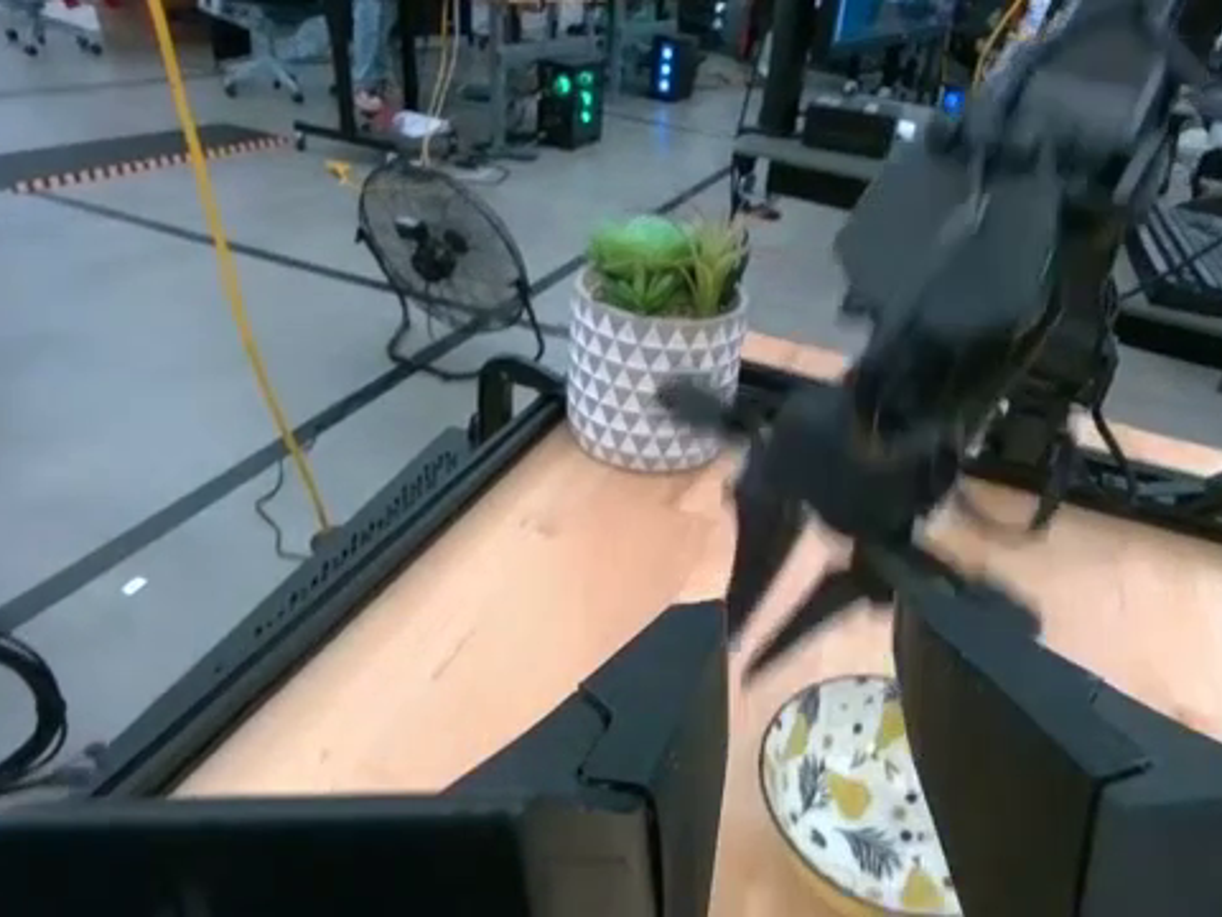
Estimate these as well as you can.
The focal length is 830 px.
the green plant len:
4.3 inches
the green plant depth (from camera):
22.8 inches
